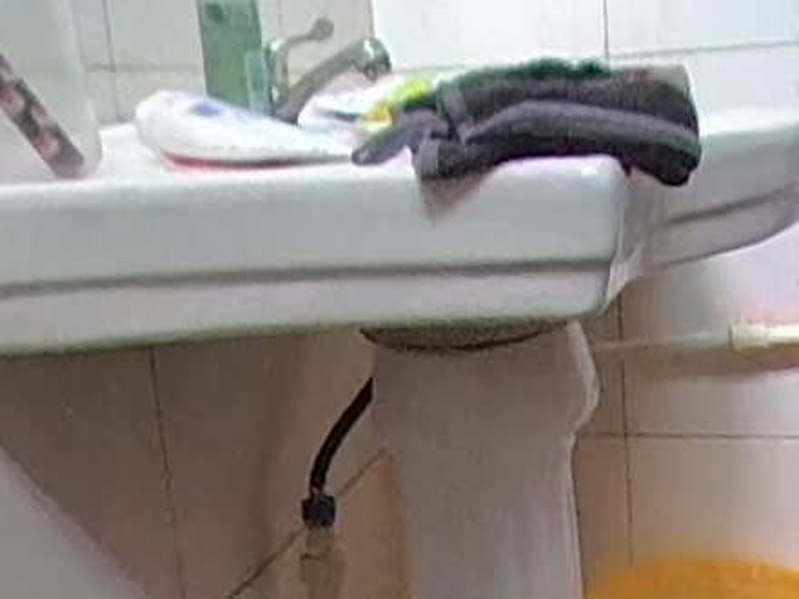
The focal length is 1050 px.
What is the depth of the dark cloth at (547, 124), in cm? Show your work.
Edges: (358, 146), (702, 153)
True size ≈ 14.0 cm
Size in pixels = √((702 − 358)² + (153 − 146)²) = 344 px
Depth = focal length × true size ÷ size in pixels = 1050 × 14.0 ÷ 344 = 42.7 cm
